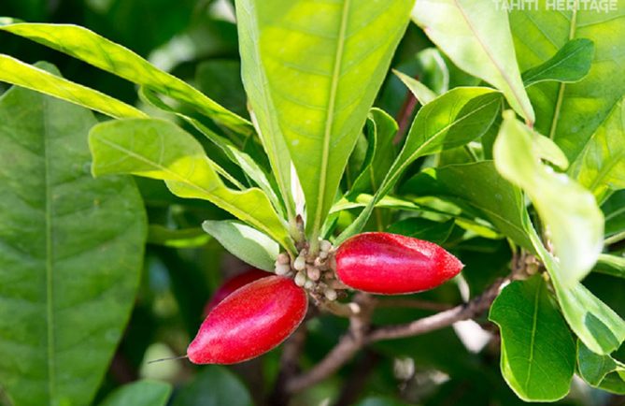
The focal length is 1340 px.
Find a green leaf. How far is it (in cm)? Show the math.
Position in the image: (178, 169)
Edge pixels: (96, 126), (292, 246)
Size in pixels = sqrt((292 - 96)^2 + (246 - 126)^2) = 230 px
Physical size: about 3.9 cm
Distance = focal length * physical size / size in pixels = 1340 * 3.9 / 230 = 22.7 cm
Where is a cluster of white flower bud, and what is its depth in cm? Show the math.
Position in the image: (311, 270)
Edge pixels: (278, 255), (342, 285)
Size in pixels = sqrt((342 - 278)^2 + (285 - 255)^2) = 71 px
Physical size: about 1.3 cm
Distance = focal length * physical size / size in pixels = 1340 * 1.3 / 71 = 24.5 cm
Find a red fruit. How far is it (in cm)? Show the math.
Position in the image: (393, 264)
Edge pixels: (336, 261), (462, 267)
Size in pixels = sqrt((462 - 336)^2 + (267 - 261)^2) = 126 px
Physical size: about 2.3 cm
Distance = focal length * physical size / size in pixels = 1340 * 2.3 / 126 = 24.5 cm
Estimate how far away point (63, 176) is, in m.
0.298
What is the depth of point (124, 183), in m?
0.301
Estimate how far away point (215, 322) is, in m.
0.246
